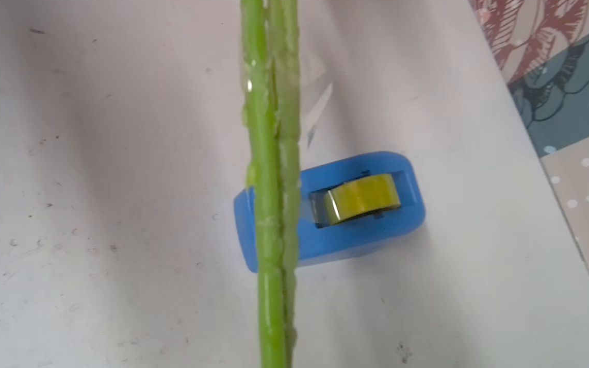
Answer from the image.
Query: Camera distance of pixel (425, 285)?
Options: 0.27 m | 0.03 m | 0.07 m | 0.13 m
Result: 0.27 m
Query: What's the z-distance of pixel (36, 260) from the camera?
Options: 0.18 m | 0.11 m
Result: 0.18 m
Query: Range to the green stems at (272, 187)?
Options: 0.04 m | 0.12 m | 0.07 m | 0.03 m
Result: 0.07 m
Query: Please report the distance between the lens and pixel (582, 124).
Options: 0.38 m | 0.20 m
Result: 0.38 m
Query: Work out how far pixel (143, 281) is from the camera's viewpoint.
Options: 0.06 m | 0.20 m | 0.11 m
Result: 0.20 m
Query: Give me the depth of pixel (263, 248).
Options: 0.07 m | 0.15 m
Result: 0.07 m
